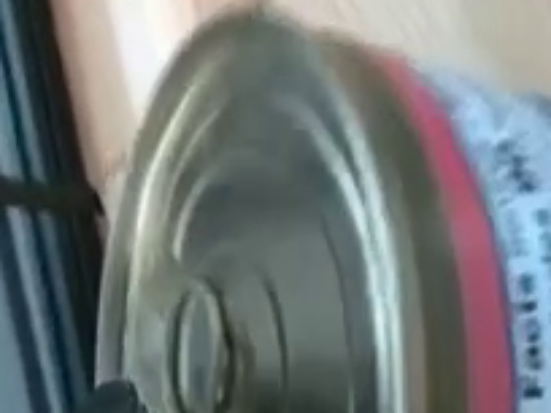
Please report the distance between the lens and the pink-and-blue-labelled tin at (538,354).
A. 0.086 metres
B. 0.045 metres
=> A
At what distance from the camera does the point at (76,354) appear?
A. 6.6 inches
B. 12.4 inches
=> B
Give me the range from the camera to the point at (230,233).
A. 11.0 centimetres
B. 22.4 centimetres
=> A
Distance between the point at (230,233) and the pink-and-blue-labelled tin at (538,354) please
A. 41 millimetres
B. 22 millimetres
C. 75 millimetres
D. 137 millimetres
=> A
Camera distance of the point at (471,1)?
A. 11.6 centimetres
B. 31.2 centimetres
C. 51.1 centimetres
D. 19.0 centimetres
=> D
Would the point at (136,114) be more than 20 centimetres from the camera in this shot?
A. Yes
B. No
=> A
